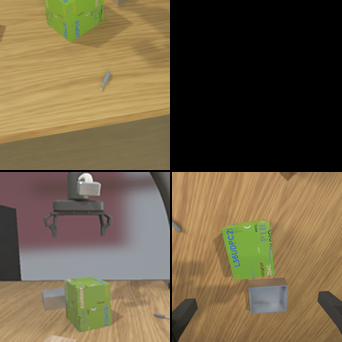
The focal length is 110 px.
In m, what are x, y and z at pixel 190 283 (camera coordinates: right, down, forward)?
(-0.190, 0.077, 0.325)

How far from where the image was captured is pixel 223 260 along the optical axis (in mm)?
303

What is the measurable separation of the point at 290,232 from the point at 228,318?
0.339 m

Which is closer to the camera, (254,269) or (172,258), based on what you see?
(254,269)

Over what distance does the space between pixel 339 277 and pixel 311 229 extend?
0.183m

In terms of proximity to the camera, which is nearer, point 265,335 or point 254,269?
point 254,269

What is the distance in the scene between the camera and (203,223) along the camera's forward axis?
268 mm

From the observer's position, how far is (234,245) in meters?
0.190

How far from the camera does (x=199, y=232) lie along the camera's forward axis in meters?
0.275

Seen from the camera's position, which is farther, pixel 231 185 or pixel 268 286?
pixel 268 286

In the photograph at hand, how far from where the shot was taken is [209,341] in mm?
415

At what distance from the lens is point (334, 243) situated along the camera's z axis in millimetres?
301

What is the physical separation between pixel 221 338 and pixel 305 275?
37.5cm

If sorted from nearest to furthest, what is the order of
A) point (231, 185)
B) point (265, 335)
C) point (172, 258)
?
point (231, 185)
point (172, 258)
point (265, 335)

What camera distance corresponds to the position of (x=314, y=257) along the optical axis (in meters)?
0.314

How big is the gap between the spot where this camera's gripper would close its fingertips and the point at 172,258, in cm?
29.7

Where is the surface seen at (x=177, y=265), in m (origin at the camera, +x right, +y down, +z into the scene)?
(-0.212, 0.022, 0.302)

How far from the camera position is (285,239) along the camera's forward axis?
291 millimetres

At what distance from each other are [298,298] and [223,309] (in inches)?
9.64

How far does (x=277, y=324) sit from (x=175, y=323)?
40.2cm

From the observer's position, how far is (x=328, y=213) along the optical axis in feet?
0.897

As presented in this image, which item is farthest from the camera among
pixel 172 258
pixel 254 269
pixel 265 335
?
pixel 265 335

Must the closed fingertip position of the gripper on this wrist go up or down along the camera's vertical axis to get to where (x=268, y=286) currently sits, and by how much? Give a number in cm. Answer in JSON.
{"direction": "down", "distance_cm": 3.8}

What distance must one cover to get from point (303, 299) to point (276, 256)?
17.5 cm

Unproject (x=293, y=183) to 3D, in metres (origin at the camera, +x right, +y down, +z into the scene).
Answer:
(0.081, -0.162, 0.247)

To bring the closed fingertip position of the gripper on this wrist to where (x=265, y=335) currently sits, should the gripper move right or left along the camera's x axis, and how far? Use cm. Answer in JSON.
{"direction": "right", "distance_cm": 3.1}

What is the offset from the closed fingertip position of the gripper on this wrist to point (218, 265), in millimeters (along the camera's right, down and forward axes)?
(-107, -14, 209)
